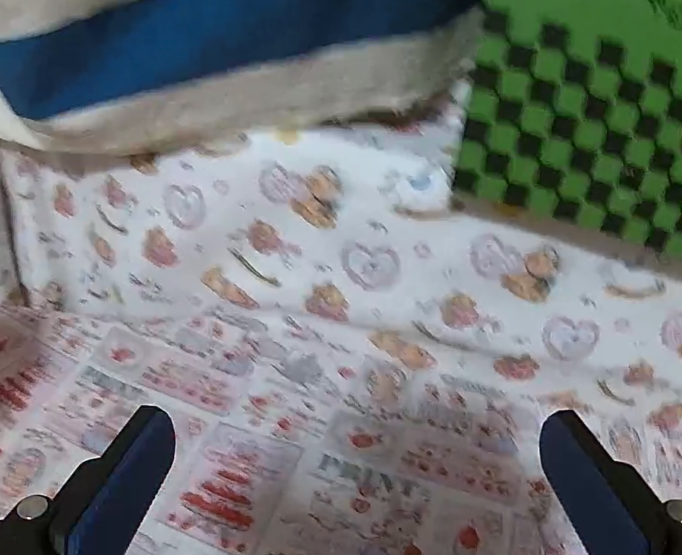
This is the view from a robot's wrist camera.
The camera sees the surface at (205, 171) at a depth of 280 mm.
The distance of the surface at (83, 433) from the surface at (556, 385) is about 305 mm.
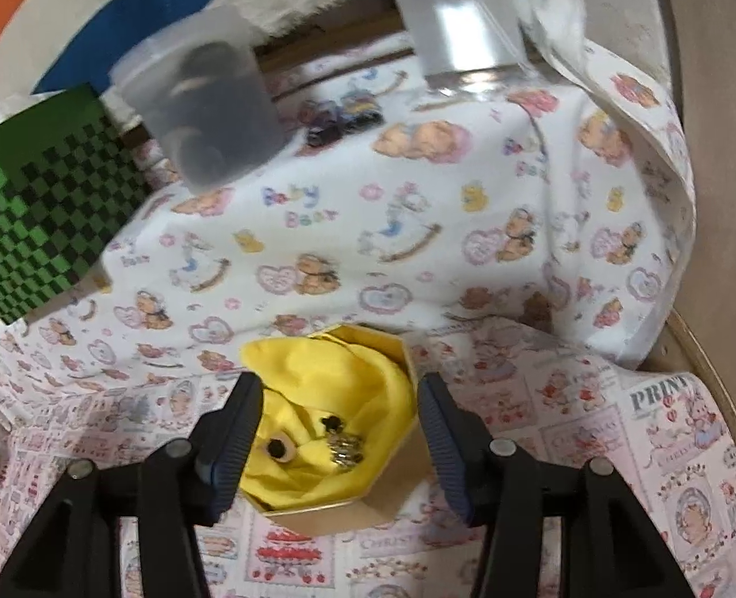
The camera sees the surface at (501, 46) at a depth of 163 mm.
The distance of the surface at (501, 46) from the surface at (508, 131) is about 68 mm.
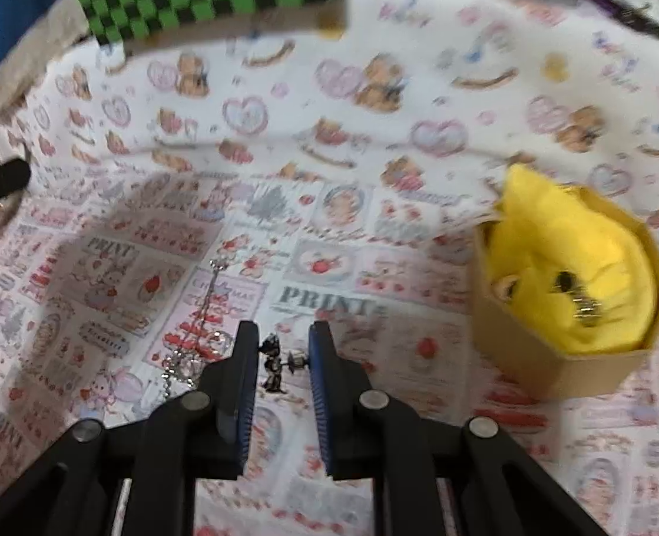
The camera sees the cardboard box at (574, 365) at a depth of 123 mm.
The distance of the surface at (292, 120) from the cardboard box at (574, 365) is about 217 mm.
